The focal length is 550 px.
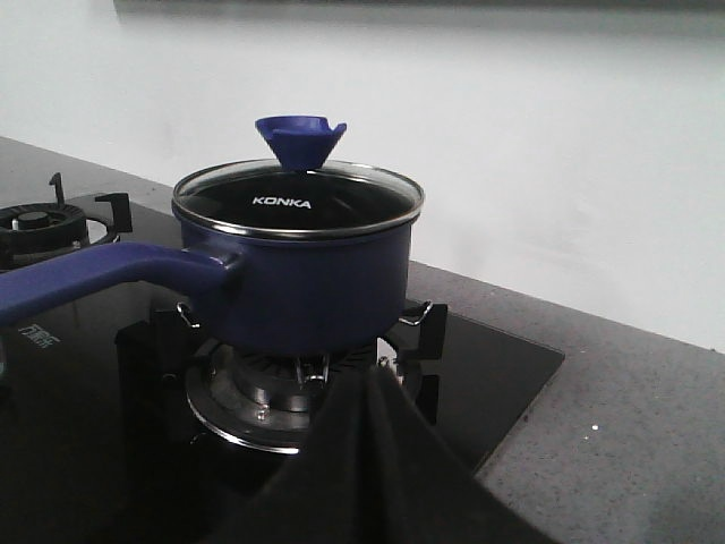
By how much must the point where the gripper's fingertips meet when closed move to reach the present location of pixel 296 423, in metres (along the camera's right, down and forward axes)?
(-0.048, 0.077, 0.252)

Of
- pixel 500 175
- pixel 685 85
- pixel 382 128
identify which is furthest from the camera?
pixel 382 128

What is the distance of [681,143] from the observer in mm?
484

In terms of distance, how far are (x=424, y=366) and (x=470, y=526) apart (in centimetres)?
40.4

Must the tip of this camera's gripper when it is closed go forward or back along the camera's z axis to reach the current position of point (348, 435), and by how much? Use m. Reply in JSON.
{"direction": "back", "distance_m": 0.032}

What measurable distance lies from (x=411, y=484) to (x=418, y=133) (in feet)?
1.884

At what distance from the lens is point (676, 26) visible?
18.07 inches

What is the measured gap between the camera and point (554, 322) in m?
0.549

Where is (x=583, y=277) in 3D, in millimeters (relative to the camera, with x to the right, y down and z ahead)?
(222, 17, 570)

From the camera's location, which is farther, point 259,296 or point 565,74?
point 565,74

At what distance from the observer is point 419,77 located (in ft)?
1.957

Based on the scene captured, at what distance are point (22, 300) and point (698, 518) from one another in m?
0.375

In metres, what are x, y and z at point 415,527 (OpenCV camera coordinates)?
(0.005, 0.030, 0.063)

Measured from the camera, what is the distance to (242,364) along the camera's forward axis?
39.5 centimetres

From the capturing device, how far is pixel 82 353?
0.452 metres

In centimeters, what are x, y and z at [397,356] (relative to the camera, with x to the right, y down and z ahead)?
(2.4, 7.7, 44.3)

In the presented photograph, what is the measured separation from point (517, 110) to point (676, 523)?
377 mm

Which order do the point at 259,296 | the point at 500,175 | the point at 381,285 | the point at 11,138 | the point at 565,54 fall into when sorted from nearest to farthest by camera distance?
the point at 259,296 < the point at 381,285 < the point at 565,54 < the point at 500,175 < the point at 11,138

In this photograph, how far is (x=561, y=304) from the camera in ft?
1.943

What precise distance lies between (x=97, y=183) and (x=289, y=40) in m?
0.435

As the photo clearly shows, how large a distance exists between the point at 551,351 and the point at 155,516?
336mm

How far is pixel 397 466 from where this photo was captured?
7.7cm

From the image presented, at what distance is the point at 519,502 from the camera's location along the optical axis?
0.337 meters

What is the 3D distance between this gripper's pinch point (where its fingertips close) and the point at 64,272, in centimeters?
17.3

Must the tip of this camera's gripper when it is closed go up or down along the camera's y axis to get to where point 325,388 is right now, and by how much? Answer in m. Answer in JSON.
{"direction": "down", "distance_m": 0.051}

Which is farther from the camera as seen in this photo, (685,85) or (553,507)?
(685,85)

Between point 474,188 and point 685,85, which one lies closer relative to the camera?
point 685,85
